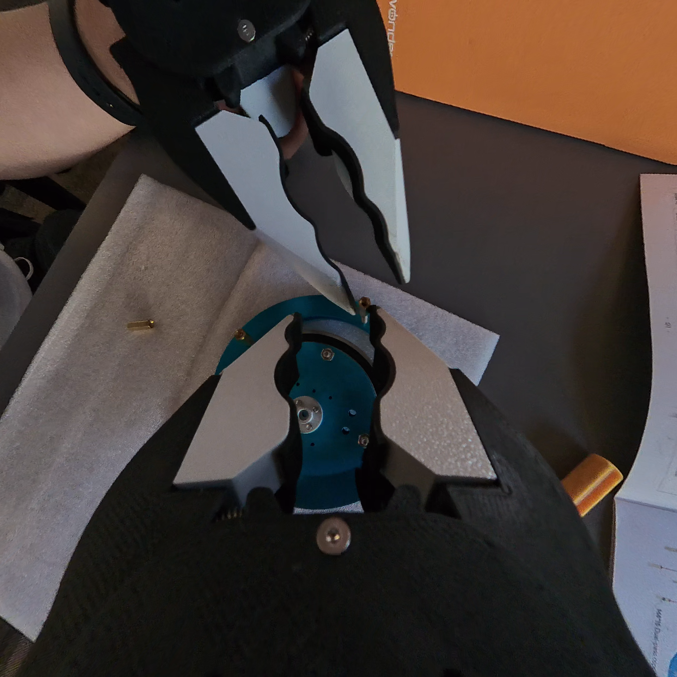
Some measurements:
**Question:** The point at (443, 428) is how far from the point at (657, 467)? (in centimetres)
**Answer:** approx 17.6cm

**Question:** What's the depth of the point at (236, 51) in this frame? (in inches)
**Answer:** I'd say 3.9in.

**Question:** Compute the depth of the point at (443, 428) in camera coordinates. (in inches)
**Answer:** It's about 2.9in away.

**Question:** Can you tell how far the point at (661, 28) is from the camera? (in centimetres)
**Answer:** It's 12.9cm away.

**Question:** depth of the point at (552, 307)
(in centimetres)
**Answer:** Its depth is about 18.1cm.

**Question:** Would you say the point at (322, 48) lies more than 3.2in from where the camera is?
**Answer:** yep

